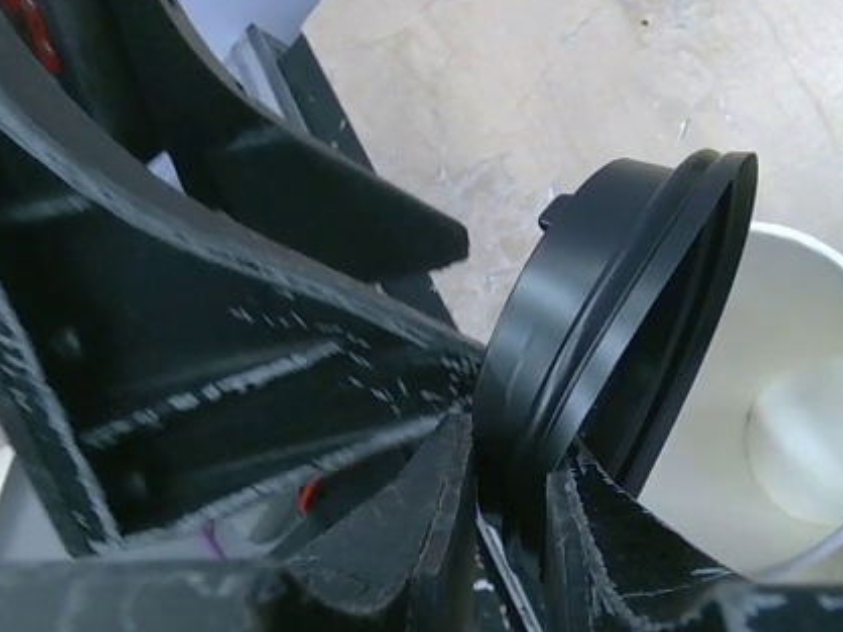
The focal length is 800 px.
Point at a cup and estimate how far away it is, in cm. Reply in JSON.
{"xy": [797, 445], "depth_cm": 28.5}
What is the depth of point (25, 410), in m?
0.127
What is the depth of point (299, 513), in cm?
41.6
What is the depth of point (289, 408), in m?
0.152
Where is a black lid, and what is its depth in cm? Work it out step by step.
Pixel: (610, 316)
Edge pixels: (525, 523), (670, 170)
Apparent span = √((670 - 525)² + (523 - 170)²) = 382 px
Real span ≈ 6.0 cm
Depth = focal length · real span / apparent span = 800 · 6.0 / 382 = 12.6 cm
